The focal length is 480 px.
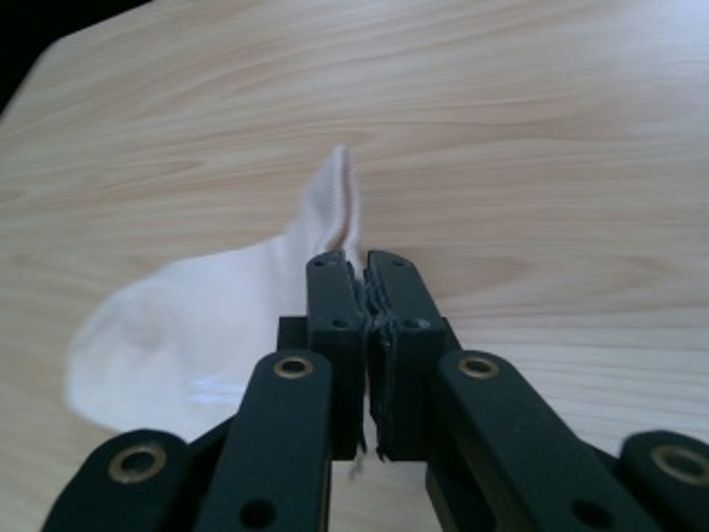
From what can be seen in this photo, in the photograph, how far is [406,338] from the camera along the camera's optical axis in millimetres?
76

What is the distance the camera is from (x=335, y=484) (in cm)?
14.6

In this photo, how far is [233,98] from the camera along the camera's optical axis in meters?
0.27

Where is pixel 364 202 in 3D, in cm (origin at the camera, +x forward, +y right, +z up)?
(19.3, 0.4, 2.5)

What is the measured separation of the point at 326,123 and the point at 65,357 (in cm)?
17.2

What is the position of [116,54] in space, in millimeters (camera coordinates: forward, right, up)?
(376, -194, 172)

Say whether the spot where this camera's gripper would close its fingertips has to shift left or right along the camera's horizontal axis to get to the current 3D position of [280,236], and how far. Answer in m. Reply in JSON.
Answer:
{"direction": "left", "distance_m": 0.032}

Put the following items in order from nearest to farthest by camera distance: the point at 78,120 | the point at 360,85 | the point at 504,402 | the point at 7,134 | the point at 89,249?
the point at 504,402, the point at 360,85, the point at 89,249, the point at 78,120, the point at 7,134

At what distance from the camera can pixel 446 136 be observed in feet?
0.63

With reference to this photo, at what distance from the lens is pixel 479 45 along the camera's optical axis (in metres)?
0.21

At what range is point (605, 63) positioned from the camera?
0.18m

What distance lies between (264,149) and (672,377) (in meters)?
0.19

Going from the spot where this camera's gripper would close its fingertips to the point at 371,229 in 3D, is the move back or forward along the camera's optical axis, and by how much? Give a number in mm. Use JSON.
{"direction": "forward", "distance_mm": 73}

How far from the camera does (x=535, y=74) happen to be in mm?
187

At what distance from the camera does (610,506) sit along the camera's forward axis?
0.05 meters

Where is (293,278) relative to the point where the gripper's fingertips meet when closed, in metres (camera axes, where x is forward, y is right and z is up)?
(0.071, -0.024, 0.002)

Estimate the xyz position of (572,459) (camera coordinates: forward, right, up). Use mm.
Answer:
(54, 24, -21)

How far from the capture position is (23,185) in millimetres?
341

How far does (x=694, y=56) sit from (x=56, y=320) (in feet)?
0.98

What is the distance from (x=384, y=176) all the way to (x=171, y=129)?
0.16 metres

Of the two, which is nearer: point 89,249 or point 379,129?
point 379,129

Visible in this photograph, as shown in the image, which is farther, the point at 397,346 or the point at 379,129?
the point at 379,129

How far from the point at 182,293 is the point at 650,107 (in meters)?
0.19

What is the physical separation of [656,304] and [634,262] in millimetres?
13

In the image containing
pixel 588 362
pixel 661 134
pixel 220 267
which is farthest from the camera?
pixel 220 267

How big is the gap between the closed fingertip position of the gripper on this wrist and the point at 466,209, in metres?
0.08
